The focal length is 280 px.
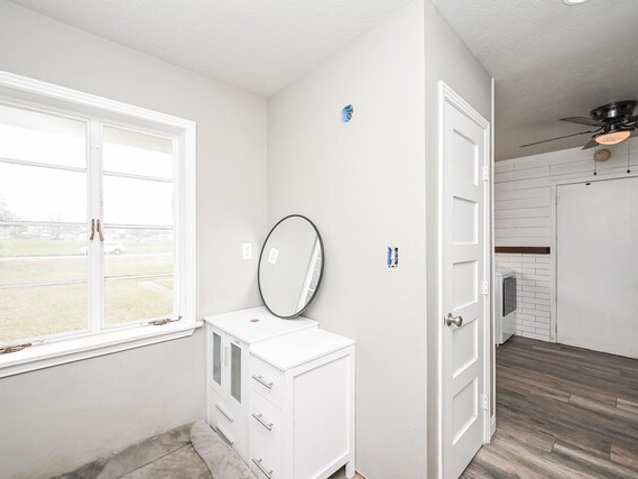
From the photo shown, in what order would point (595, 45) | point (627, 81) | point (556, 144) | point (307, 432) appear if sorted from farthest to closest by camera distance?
1. point (556, 144)
2. point (627, 81)
3. point (595, 45)
4. point (307, 432)

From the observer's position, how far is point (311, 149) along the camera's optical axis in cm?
207

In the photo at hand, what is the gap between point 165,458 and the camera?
68.6 inches

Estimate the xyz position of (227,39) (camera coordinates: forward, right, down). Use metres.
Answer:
(1.74, -0.57, -1.23)

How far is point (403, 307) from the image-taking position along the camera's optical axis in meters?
1.51

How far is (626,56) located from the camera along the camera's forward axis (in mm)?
1924

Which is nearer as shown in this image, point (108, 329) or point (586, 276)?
point (108, 329)

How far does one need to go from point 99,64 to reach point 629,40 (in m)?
3.25

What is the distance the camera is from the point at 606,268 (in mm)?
3548

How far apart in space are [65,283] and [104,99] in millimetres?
1142

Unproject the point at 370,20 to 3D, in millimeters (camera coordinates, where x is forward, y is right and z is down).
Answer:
(1592, 289, -1226)

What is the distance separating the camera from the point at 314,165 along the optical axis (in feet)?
6.69

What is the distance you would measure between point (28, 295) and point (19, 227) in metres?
0.39

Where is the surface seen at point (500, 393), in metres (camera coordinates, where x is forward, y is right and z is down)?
(2.63, 1.67, 1.41)

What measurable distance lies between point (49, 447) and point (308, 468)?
1.41 metres

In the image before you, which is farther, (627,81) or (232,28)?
(627,81)

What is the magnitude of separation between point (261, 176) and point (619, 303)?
4455 mm

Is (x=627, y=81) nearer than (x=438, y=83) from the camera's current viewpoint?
No

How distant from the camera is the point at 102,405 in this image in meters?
1.69

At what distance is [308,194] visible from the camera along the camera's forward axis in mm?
2093

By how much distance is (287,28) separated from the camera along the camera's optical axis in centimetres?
165

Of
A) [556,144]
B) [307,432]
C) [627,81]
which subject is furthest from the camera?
[556,144]

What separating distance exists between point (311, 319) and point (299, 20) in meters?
1.86
